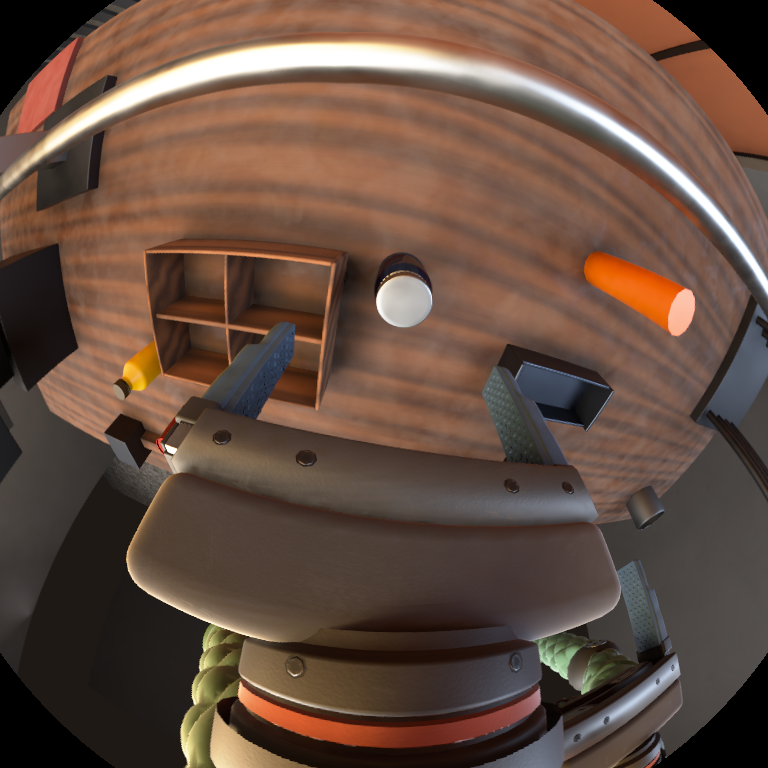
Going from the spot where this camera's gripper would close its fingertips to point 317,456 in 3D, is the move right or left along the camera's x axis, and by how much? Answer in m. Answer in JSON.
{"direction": "left", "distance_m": 0.021}

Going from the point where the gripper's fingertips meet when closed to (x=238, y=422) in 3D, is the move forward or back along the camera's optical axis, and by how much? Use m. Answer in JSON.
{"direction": "back", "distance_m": 0.090}

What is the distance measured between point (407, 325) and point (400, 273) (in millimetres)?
42

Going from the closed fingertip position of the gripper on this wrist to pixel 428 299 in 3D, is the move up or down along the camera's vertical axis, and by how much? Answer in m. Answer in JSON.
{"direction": "up", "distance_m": 0.052}

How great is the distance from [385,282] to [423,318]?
0.137ft

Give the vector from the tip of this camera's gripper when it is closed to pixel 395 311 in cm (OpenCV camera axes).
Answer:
(0.3, -4.3, 6.5)

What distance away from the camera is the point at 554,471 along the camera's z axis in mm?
70

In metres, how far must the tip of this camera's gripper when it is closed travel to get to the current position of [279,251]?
0.174

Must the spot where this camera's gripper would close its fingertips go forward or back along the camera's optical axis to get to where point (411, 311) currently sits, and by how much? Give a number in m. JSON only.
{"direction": "forward", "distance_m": 0.064}

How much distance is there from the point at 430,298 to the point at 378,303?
0.040 metres

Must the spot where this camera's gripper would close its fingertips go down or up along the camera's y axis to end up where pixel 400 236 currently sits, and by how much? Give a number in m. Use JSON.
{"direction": "up", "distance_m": 0.145}

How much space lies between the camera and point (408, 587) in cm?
3.9

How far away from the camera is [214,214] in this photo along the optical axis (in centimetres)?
25.3

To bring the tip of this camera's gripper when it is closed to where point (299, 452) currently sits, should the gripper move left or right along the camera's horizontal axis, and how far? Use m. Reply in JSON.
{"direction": "left", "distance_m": 0.025}

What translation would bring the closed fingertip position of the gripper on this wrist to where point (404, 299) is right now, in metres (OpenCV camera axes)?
(0.010, -0.052, 0.059)

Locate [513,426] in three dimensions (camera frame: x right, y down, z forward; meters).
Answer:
(0.059, 0.019, 0.119)

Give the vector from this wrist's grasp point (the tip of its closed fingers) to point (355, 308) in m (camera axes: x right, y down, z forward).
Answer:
(-0.040, -0.076, 0.173)

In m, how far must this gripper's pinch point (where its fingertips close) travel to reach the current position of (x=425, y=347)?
0.207

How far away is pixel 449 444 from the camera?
0.448 m

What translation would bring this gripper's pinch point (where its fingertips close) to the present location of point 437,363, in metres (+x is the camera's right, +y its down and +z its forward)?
(0.064, -0.013, 0.211)
